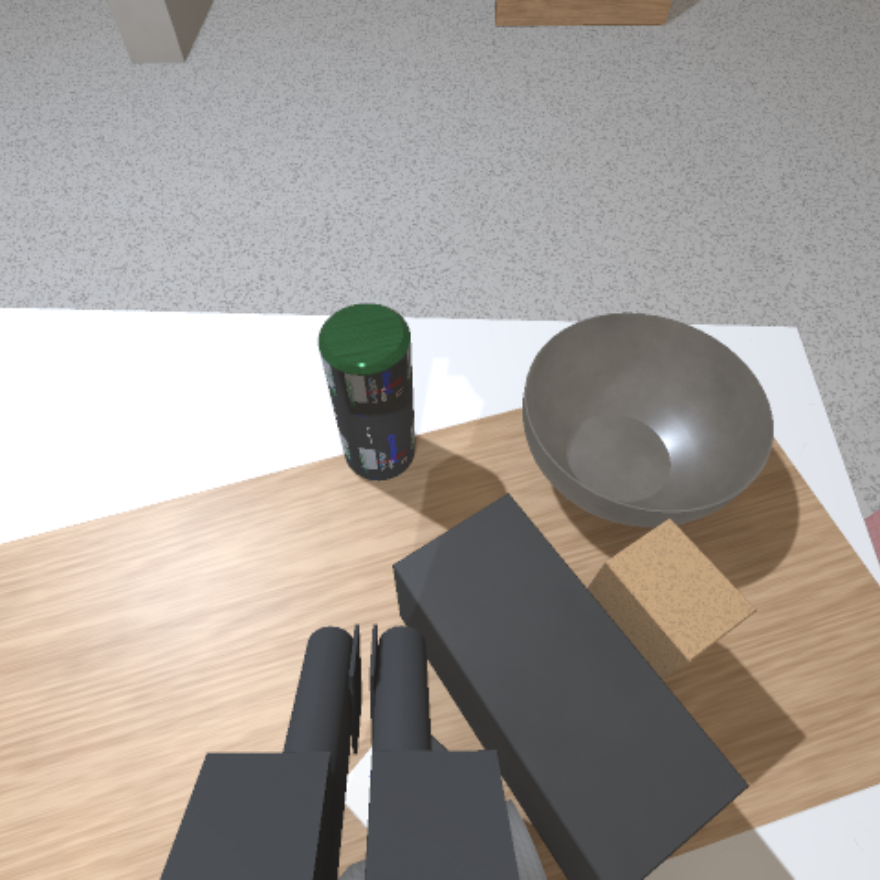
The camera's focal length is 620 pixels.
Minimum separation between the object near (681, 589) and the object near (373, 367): 149 mm
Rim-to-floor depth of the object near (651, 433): 68 mm
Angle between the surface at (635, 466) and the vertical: 90 deg
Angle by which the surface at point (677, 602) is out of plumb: 90 deg
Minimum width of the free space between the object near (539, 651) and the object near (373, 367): 86 mm
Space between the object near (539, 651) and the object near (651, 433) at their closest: 45 mm
